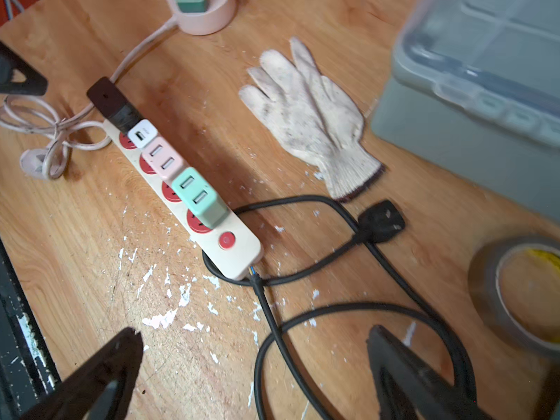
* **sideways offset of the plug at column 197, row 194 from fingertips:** left: 0.047 meters
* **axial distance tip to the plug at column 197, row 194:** 0.115 meters
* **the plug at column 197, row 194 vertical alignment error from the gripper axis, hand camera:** up: 0.008 meters
